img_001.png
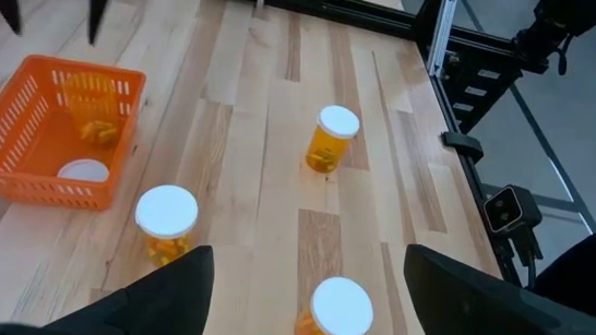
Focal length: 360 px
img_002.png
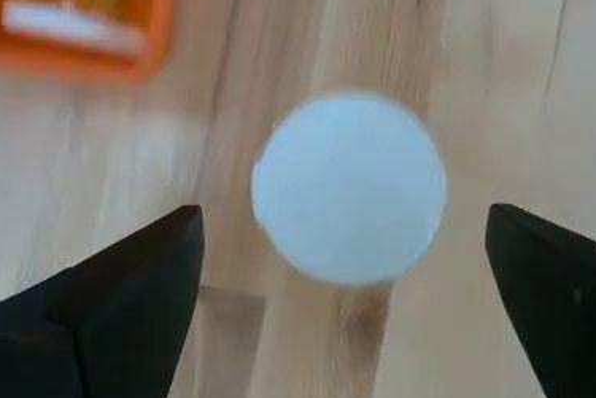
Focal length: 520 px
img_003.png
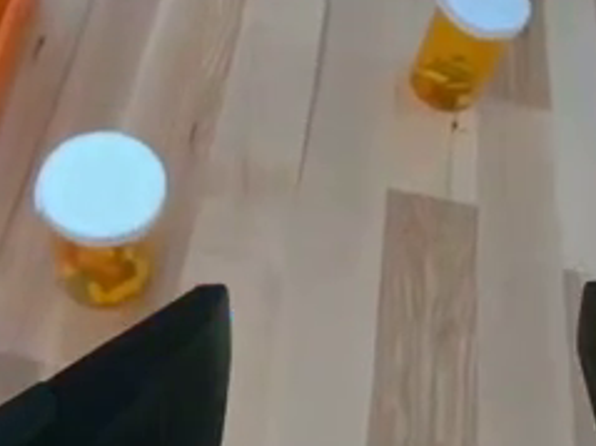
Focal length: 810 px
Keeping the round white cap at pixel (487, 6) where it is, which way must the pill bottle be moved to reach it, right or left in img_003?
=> right
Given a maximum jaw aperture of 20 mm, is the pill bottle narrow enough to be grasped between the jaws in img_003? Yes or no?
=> no
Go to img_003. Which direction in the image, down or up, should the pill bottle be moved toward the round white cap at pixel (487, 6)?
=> up
